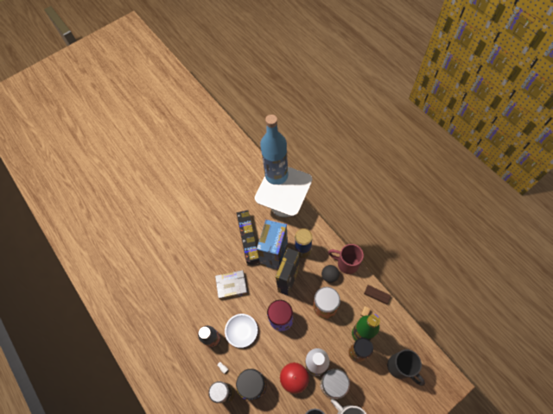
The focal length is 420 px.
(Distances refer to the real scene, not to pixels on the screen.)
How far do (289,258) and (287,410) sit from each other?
0.432 meters

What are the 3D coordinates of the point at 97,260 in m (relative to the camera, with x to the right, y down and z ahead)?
(-0.600, 0.178, 1.420)

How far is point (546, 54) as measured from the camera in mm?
1694

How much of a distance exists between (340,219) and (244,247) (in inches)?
39.25

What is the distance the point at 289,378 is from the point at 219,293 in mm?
333

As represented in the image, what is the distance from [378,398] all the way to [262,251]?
0.532 metres

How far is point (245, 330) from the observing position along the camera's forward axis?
51.07 inches

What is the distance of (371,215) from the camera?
2263mm

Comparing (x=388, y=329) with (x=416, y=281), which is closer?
(x=388, y=329)

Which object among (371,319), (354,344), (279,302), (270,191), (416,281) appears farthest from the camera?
(416,281)

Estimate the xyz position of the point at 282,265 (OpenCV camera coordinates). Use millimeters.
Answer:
(16, 164, 1195)

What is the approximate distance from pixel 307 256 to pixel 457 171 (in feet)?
4.498

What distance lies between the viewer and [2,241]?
1.081 m

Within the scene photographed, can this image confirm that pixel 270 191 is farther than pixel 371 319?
Yes

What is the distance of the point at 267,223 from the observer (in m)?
1.268

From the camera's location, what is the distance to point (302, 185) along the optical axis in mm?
1368

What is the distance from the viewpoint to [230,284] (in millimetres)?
1338

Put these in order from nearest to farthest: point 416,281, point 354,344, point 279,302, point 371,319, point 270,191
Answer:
1. point 371,319
2. point 354,344
3. point 279,302
4. point 270,191
5. point 416,281

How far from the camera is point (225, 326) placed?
4.223ft

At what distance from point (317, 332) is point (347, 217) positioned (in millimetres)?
1057

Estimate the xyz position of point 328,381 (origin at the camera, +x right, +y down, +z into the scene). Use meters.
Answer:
(0.139, 0.466, 1.129)

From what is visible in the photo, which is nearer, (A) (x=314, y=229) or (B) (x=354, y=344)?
(B) (x=354, y=344)

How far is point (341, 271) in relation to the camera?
136.1cm
